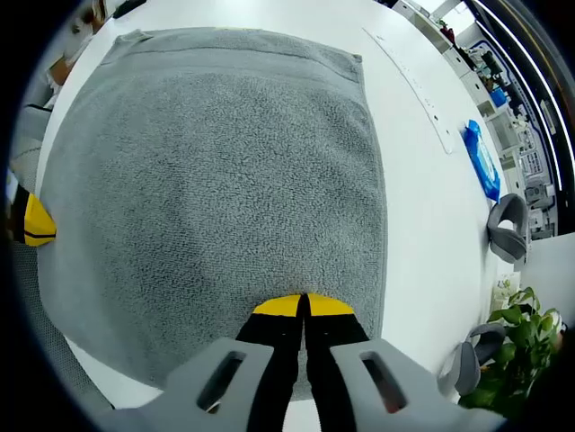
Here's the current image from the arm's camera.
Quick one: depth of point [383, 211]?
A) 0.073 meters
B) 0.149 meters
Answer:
B
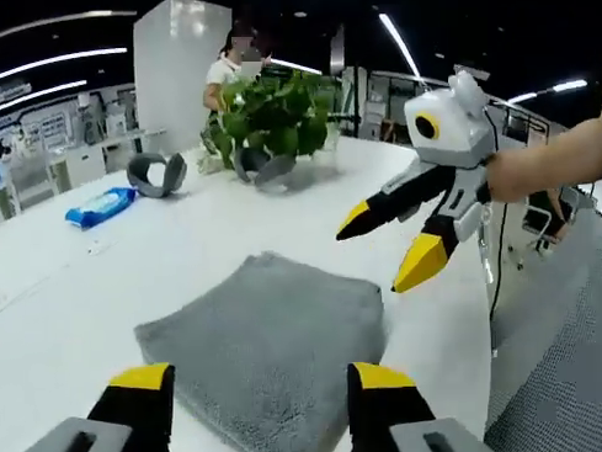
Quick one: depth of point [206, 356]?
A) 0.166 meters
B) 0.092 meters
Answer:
A
